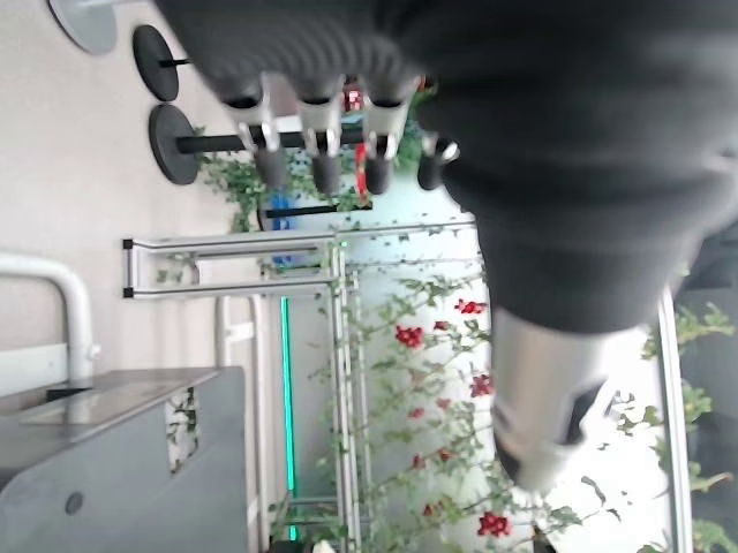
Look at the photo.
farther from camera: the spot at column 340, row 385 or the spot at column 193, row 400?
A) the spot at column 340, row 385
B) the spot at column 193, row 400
A
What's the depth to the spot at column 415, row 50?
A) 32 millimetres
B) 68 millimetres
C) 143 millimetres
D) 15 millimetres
B
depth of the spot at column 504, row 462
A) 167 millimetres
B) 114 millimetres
B
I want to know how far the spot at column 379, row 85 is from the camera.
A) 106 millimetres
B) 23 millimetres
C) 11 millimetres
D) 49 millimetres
A
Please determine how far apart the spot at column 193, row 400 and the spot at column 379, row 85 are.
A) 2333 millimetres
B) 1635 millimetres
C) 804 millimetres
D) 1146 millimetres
C
